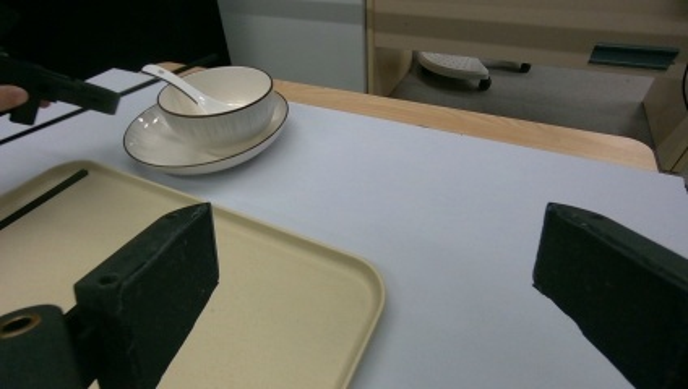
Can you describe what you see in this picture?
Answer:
Between two dark gripper jaws, a table with a white covering holds a beige tray and a dark-rimmed white bowl with a spoon in it, resting on a matching plate.
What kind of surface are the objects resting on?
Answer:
A white-covered table
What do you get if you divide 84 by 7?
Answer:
12
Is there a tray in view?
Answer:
Yes, there is a tray on the table.
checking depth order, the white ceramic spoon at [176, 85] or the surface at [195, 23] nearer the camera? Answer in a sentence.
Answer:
Of the surface at [195, 23] and the white ceramic spoon at [176, 85], the one nearer the lens is the white ceramic spoon at [176, 85].
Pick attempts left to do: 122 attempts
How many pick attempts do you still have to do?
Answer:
122 attempts
